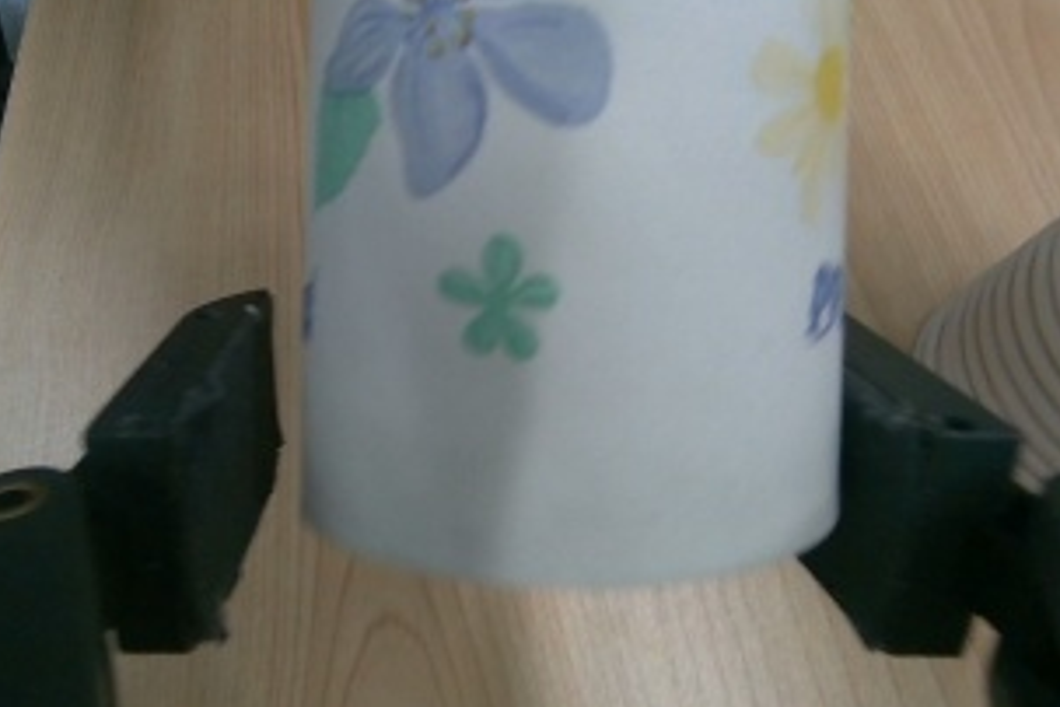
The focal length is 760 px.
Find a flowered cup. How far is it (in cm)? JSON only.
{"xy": [582, 26], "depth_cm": 6.3}
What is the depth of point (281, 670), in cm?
15.1
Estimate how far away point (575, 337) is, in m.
0.065
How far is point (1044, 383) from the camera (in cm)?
14.7
